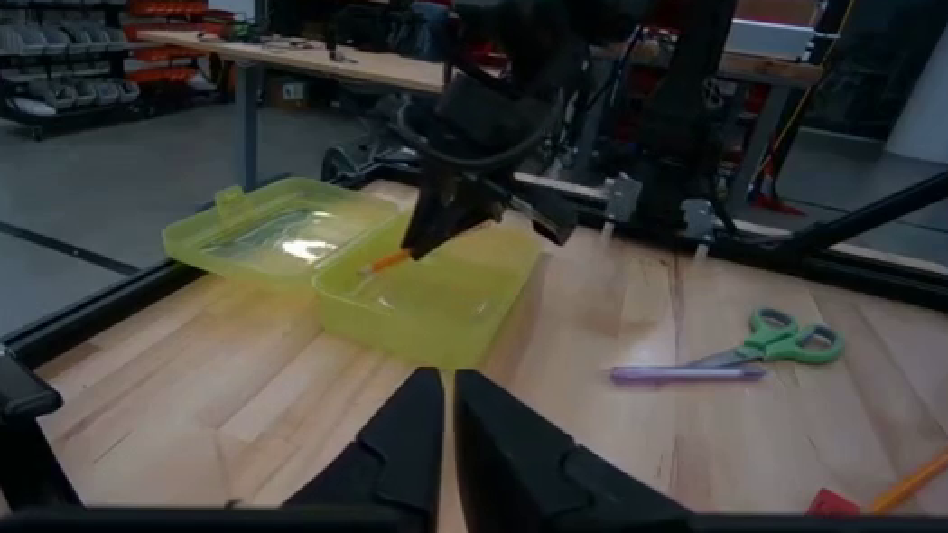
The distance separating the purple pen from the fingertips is 14.1 inches.
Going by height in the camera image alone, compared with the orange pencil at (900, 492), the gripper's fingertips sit higher.
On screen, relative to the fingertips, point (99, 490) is lower.
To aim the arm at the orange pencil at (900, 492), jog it 11.5 inches right and 6.8 inches down.
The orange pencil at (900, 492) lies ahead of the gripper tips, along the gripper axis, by 7.7 inches.
